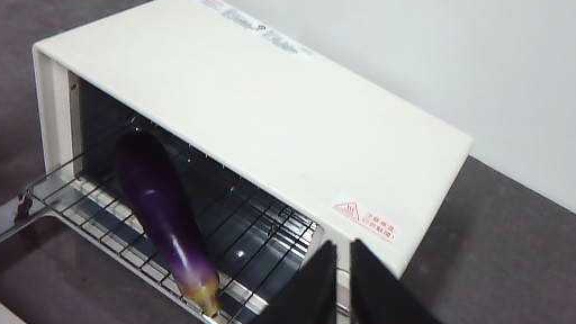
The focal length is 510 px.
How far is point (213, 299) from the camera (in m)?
0.424
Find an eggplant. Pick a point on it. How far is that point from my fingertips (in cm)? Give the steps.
Where the fingertips would meet: pixel (344, 255), depth ≈ 12.3 cm
Eggplant: pixel (164, 207), depth ≈ 44.0 cm
Ahead = object depth − fingertip depth = 44.0 − 12.3 = 31.7 cm
Right of the fingertips ≈ -15.3 cm
Down from the fingertips ≈ 3.5 cm
Distance = √(ahead² + right² + down²) = √(31.7² + (-15.3)² + 3.5²) = 35.4 cm
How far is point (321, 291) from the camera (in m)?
0.092
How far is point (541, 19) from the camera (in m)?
0.690
